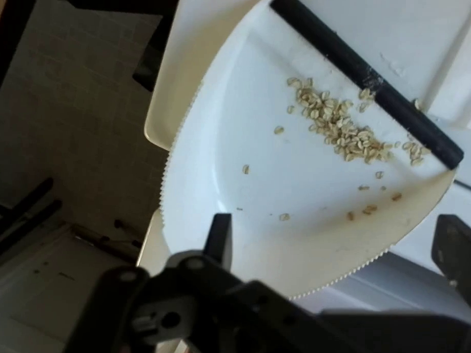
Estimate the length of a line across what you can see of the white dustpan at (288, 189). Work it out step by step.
True size ≈ 18.7 cm
Opposite edges: (192, 101), (368, 262)
Size in pixels = √((368 - 192)² + (262 - 101)²) = 239 px
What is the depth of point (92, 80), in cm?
137.1
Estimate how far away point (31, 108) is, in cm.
147.2
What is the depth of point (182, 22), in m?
0.330
